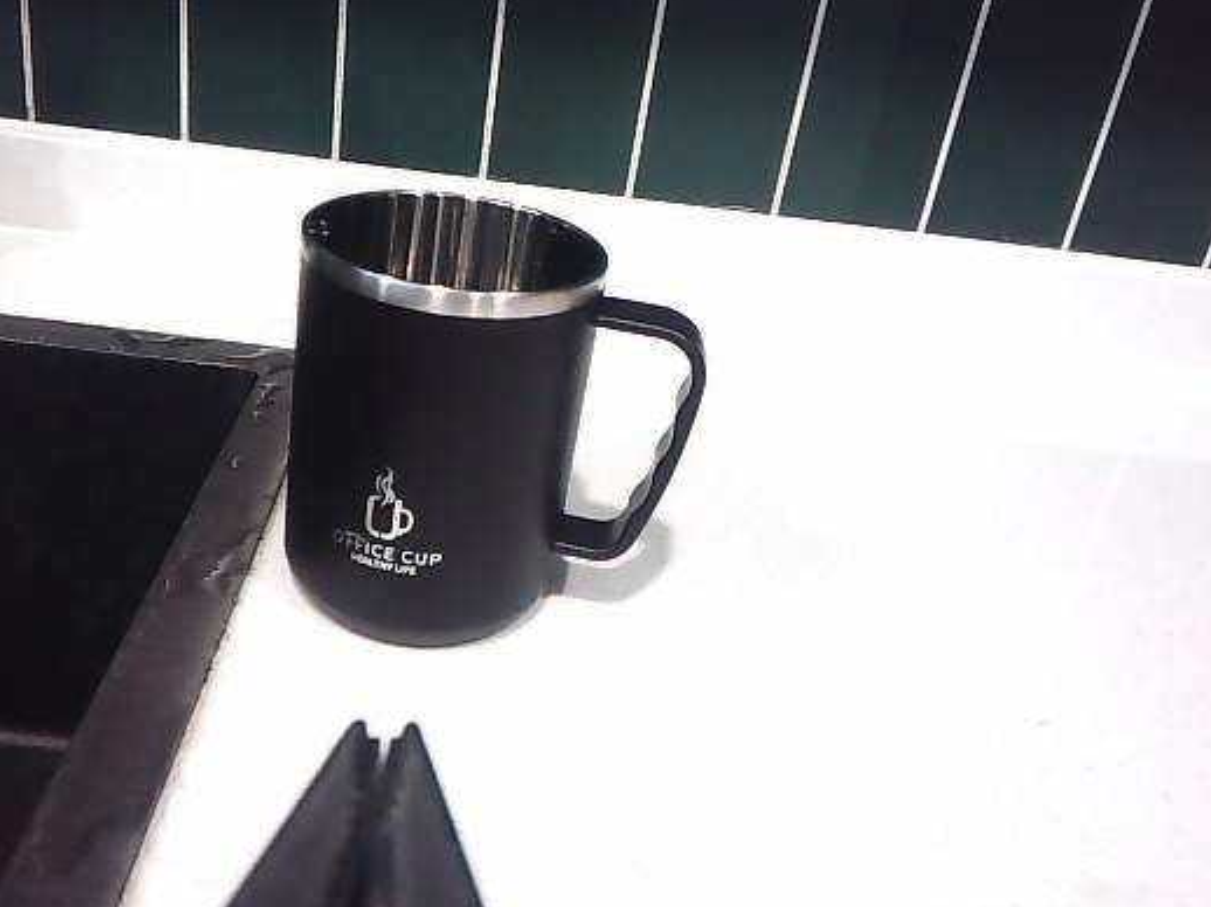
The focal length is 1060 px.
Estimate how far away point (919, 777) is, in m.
0.279
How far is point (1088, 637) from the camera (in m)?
0.346
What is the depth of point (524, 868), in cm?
24.0
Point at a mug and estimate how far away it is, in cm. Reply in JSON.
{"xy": [452, 309], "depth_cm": 25.4}
